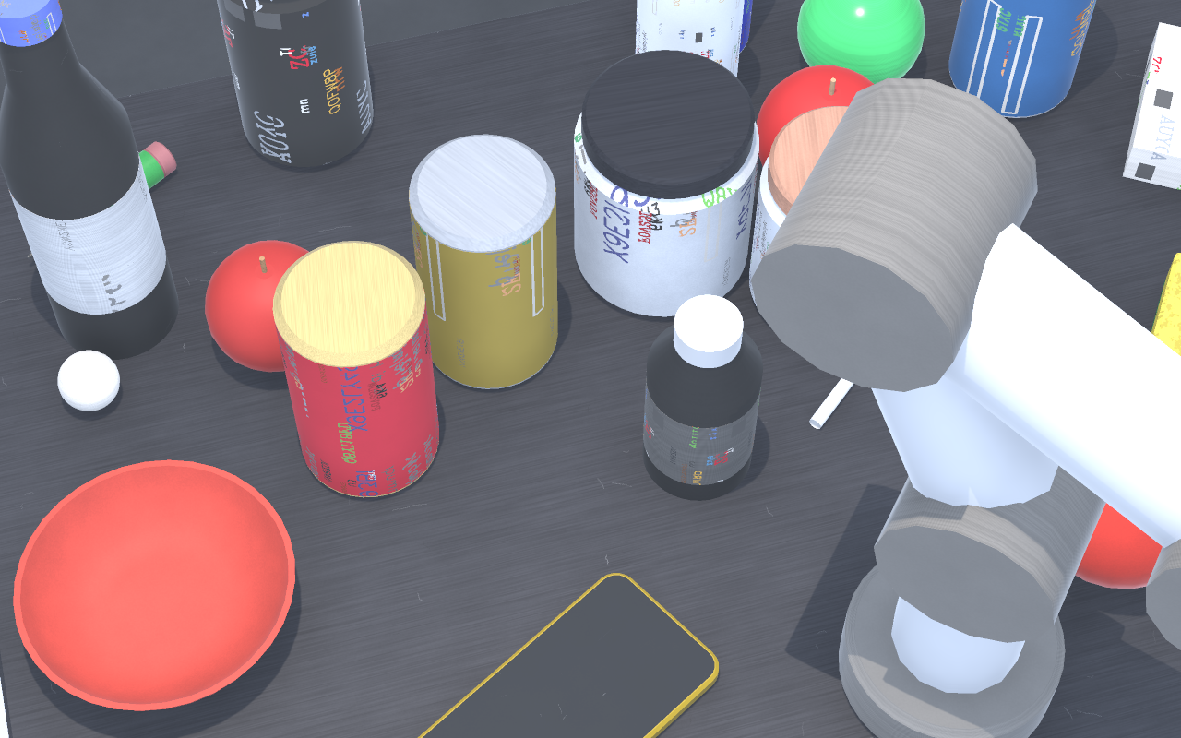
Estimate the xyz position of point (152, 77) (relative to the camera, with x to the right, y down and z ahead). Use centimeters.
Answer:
(-33.2, -22.1, 163.4)

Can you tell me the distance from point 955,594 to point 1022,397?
130 millimetres

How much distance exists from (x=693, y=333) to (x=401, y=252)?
0.713 ft

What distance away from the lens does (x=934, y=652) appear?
2.967ft

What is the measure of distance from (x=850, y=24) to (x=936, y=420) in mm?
385

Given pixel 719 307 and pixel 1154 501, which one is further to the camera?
pixel 719 307

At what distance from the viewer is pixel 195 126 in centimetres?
113.8

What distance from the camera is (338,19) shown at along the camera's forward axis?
1040mm

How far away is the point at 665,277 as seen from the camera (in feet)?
3.41

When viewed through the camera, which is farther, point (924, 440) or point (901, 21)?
point (901, 21)

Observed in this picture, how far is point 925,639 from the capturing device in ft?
2.96

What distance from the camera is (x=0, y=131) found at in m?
0.94

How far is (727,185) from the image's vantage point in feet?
3.29

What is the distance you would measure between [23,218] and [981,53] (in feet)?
1.60

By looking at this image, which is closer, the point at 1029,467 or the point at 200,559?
the point at 1029,467

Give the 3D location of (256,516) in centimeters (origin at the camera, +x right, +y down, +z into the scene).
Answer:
(-15.3, 6.7, 98.7)

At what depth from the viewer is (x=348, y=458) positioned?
3.227 ft
